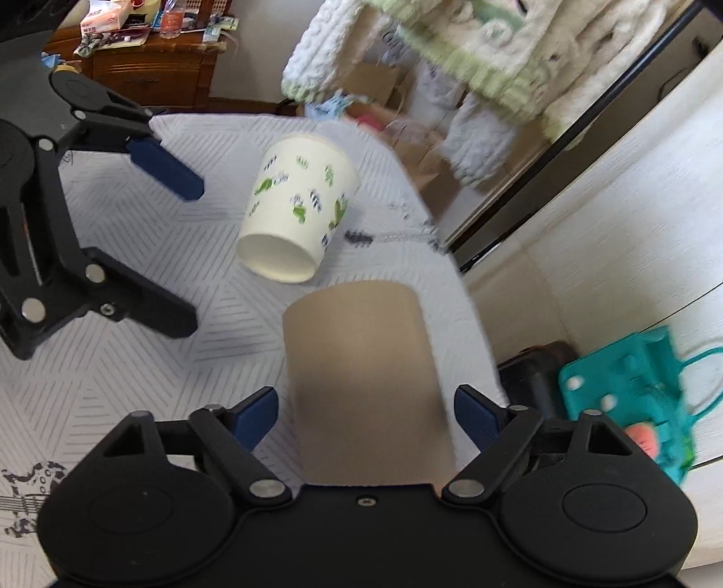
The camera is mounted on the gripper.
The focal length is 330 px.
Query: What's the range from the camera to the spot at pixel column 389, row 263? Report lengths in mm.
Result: ~266 mm
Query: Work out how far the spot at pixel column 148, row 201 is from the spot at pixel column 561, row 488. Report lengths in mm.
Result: ~273 mm
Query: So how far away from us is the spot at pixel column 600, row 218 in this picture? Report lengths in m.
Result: ~0.563 m
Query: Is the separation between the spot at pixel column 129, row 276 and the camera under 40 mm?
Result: Nope
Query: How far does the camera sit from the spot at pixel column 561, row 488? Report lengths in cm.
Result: ~5.0 cm
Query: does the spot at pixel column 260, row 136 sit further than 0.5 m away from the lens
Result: Nope
